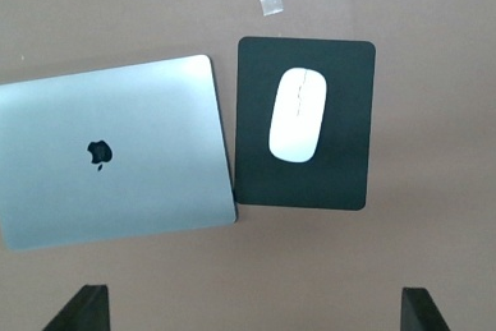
Quick check: fingertips to the mouse, along the approach axis, how far? Roughly is fine.
Answer:
~17 inches
Right or left: which way to slide the gripper toward the mouse?
Answer:
right
